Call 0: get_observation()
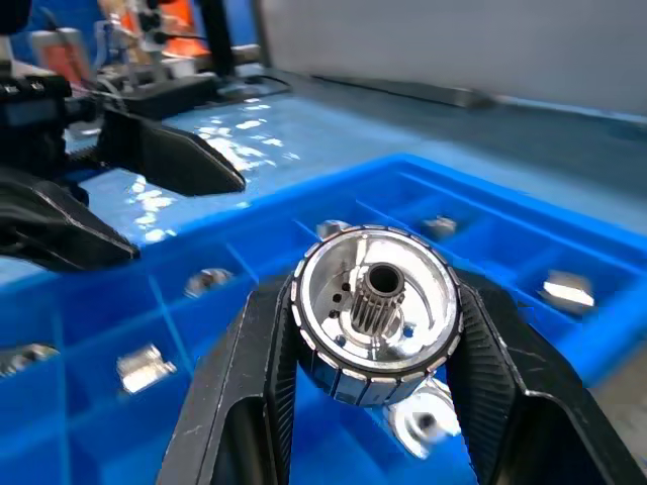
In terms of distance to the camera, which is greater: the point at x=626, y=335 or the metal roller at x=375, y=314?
the point at x=626, y=335
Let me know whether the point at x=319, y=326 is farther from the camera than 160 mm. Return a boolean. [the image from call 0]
false
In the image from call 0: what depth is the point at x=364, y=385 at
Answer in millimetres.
around 73 mm
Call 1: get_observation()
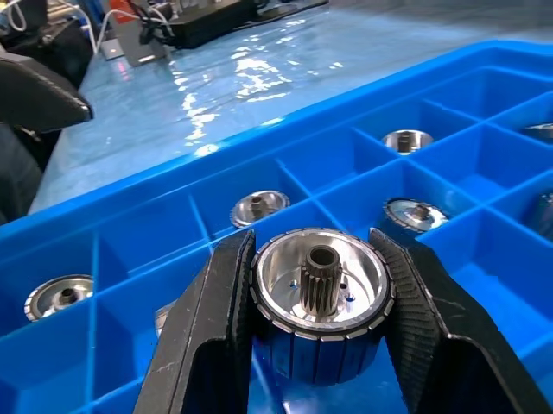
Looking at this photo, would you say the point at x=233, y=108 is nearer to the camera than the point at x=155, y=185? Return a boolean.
false
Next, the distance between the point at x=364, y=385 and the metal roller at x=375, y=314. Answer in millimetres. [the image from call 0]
around 13 mm
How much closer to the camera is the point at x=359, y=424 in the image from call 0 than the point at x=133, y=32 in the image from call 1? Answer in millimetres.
487 mm
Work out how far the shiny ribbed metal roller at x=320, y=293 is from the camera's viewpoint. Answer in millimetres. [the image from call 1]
around 74 mm
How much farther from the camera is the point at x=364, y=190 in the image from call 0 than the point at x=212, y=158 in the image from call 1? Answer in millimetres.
140 mm
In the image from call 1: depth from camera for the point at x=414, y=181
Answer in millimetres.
around 177 mm
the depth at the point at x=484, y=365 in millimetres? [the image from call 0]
around 70 mm
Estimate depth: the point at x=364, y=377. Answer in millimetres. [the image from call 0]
around 70 mm
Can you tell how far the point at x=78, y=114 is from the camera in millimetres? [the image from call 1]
around 122 mm
